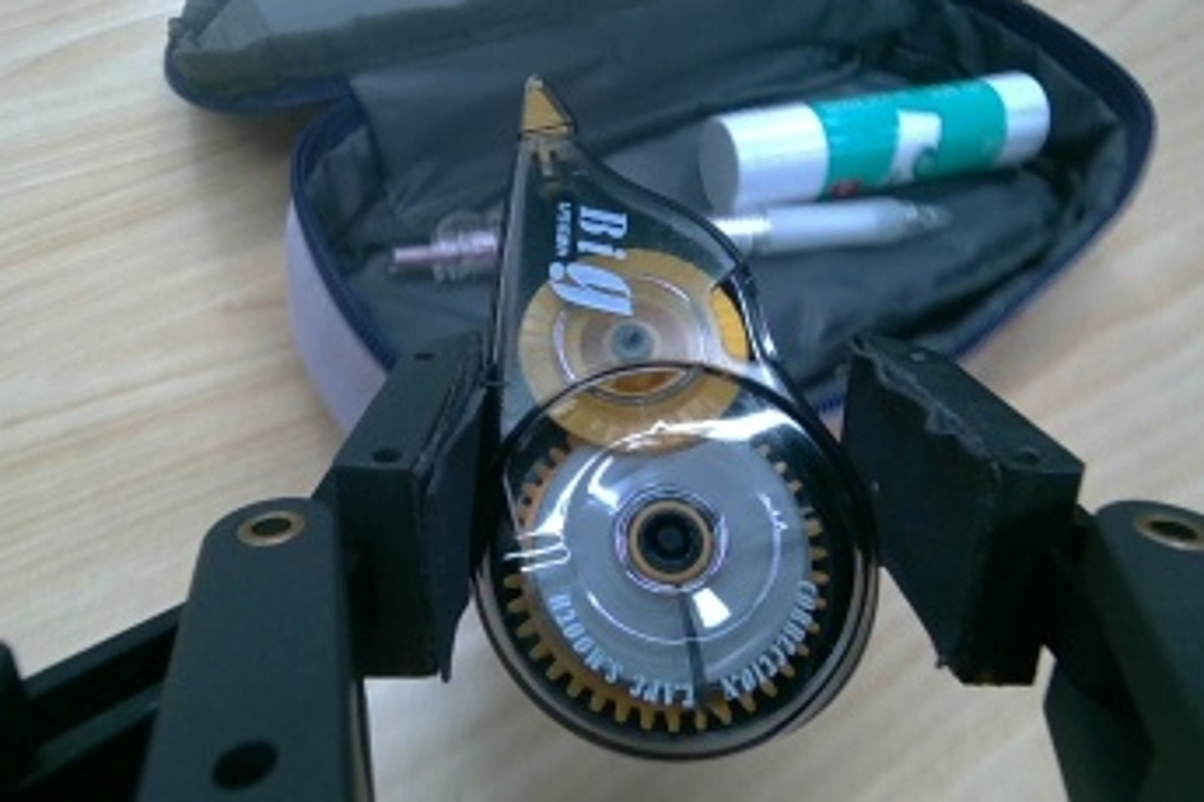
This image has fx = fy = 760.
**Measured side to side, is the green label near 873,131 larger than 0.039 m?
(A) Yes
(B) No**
B

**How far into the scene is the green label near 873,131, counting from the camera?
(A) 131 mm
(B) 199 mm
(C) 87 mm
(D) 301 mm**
B

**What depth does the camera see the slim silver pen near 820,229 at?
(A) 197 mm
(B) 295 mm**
A

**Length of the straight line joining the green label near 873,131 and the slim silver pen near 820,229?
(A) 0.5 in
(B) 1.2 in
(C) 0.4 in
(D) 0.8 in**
B

